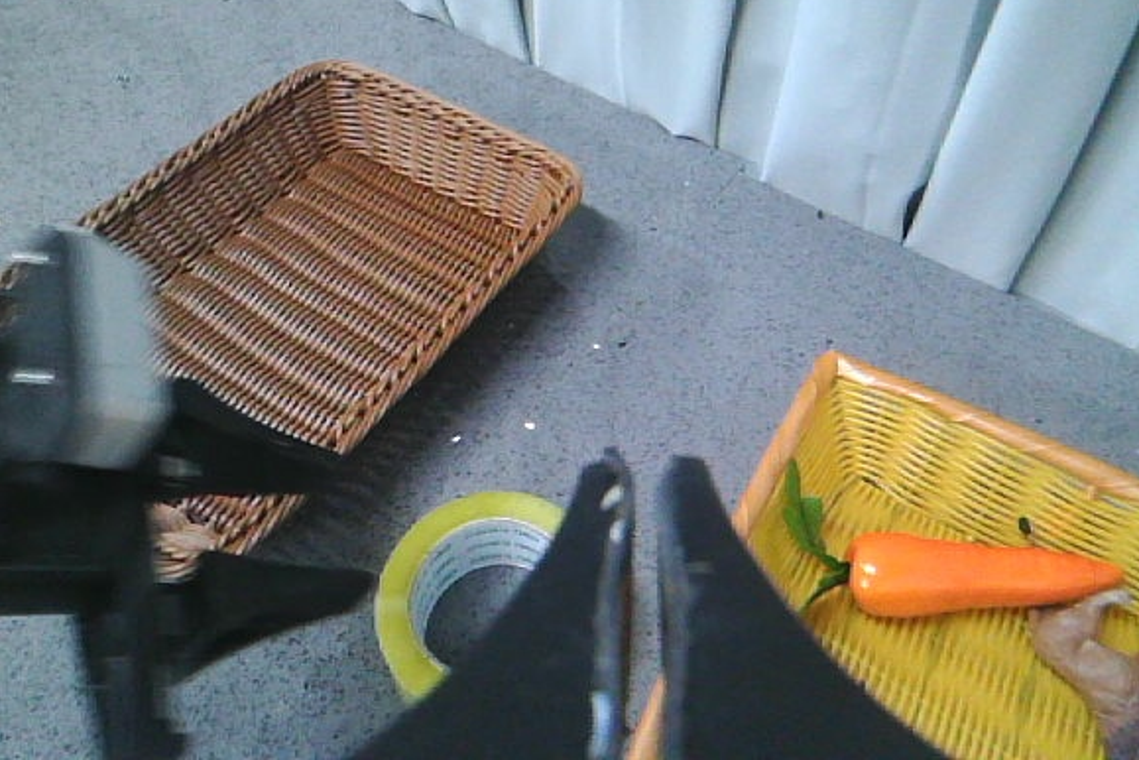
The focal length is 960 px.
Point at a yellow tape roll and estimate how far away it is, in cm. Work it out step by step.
Location: (492, 528)
Opposite edges: (383, 655), (517, 492)
Apparent span = √((517 − 383)² + (655 − 492)²) = 211 px
Real span ≈ 10.0 cm
Distance = focal length × real span ÷ apparent span = 960 × 10.0 ÷ 211 = 45.5 cm
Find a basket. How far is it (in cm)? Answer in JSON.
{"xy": [331, 237], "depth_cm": 65.5}
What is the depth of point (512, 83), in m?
0.793
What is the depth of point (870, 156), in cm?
63.6
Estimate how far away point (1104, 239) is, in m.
0.608
